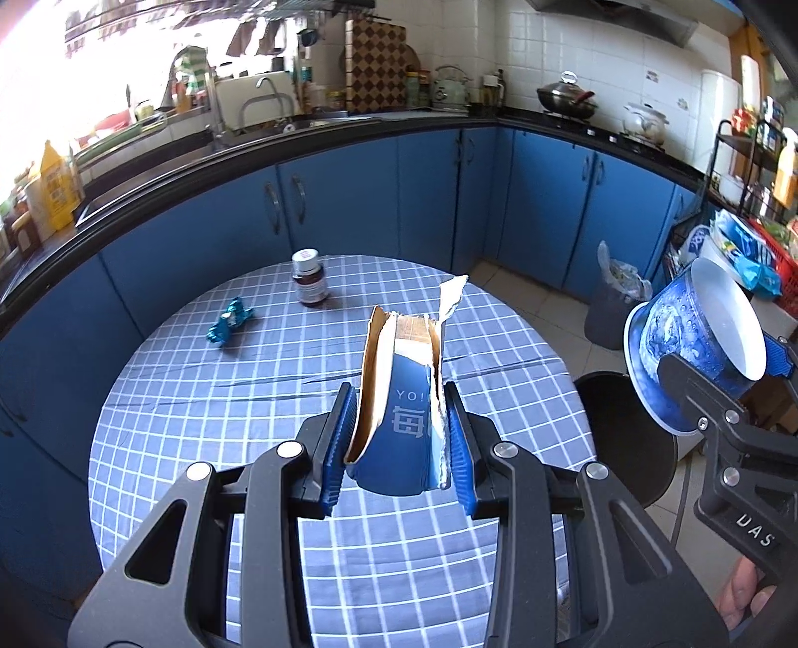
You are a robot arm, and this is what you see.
Q: Judging by the photo, is the small brown bottle more to the left or more to the right than the plastic bag seen at [624, 277]?
A: left
Q: relative to the plastic bag seen at [624, 277], is the torn blue carton seen at [397, 455] down or up in the photo
A: down
Q: in this photo, which way does the torn blue carton seen at [397, 455] have to slide to end up at the black bin seen at [638, 451]: right or left?
A: right
Q: Up or down: where is the small brown bottle in the image relative to the black bin seen at [638, 451]?
A: up
Q: Imagine the robot picked up the black bin seen at [638, 451] and placed it at the plastic bag seen at [624, 277]. Would it have moved the object closer to the camera or farther from the camera?
A: farther
Q: depth check: moving the torn blue carton seen at [397, 455] to the plastic bag seen at [624, 277], does it go closer to the camera or farther from it?
A: farther
